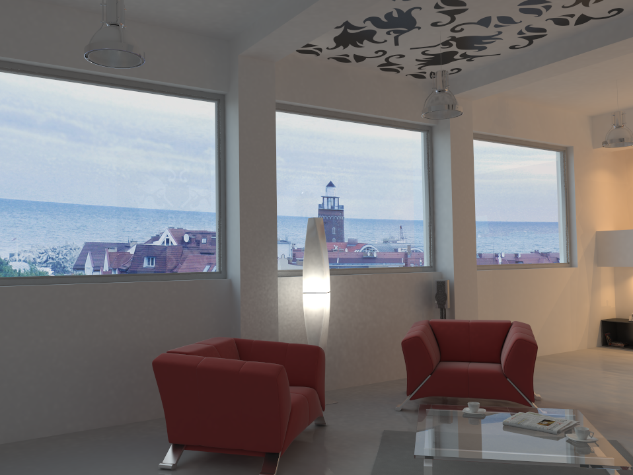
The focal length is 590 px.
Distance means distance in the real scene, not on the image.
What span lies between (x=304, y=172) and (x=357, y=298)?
1.49m

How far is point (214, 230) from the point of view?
18.5 feet

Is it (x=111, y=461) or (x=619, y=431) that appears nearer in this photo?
(x=111, y=461)

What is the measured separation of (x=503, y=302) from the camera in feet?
25.3

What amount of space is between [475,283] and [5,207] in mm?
5142

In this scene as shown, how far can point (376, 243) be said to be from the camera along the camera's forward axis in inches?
266

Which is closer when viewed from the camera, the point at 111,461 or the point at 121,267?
the point at 111,461

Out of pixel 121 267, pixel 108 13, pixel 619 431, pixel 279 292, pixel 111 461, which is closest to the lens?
pixel 108 13

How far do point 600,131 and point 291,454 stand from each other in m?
7.25

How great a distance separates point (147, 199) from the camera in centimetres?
528

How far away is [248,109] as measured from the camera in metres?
5.52

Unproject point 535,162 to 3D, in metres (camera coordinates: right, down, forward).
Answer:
(3.14, -1.08, 8.44)

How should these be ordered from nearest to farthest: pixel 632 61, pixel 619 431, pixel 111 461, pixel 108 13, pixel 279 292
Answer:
1. pixel 108 13
2. pixel 111 461
3. pixel 619 431
4. pixel 279 292
5. pixel 632 61

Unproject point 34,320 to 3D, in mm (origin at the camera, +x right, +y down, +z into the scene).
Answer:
(-2236, 654, 4613)

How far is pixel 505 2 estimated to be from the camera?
492cm

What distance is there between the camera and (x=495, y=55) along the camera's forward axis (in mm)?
6201

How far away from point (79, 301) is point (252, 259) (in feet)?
5.08

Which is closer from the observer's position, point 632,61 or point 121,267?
point 121,267

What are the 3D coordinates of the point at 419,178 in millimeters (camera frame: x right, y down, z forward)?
(1262, -726, 7170)

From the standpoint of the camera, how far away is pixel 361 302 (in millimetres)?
6433

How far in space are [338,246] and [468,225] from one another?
175 centimetres

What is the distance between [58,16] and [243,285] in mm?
2773

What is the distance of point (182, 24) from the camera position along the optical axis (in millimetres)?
5243
